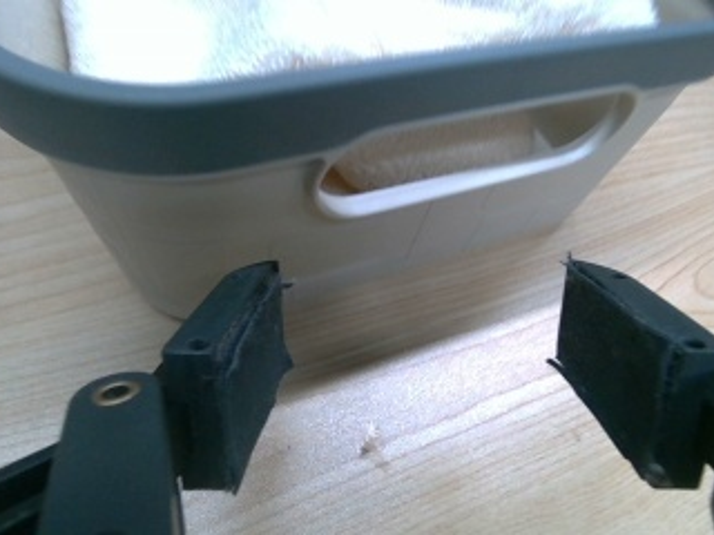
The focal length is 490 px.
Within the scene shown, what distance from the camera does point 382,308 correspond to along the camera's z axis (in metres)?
0.162

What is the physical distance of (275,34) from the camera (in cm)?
10.3

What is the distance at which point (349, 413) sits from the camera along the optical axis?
0.464 feet

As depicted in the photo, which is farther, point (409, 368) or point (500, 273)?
point (500, 273)

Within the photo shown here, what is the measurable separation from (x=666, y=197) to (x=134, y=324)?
220 millimetres

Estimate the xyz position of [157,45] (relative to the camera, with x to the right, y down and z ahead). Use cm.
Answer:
(-4.9, -5.4, 11.9)

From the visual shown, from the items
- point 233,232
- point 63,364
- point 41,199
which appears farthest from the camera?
point 41,199

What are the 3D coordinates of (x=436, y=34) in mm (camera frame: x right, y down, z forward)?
(18, -53, 109)

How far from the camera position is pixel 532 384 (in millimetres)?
153

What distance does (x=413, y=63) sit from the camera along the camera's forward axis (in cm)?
8.4

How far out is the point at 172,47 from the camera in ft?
0.381

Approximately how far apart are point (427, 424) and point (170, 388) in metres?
0.091

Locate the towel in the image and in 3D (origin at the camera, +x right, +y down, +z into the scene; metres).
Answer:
(346, 27), at (-0.002, -0.052, 0.105)

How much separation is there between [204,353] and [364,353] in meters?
0.089

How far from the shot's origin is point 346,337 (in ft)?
0.506

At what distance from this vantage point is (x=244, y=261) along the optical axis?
4.19 inches

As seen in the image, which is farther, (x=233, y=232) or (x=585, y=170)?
(x=585, y=170)

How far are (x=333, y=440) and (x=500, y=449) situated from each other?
0.162 ft
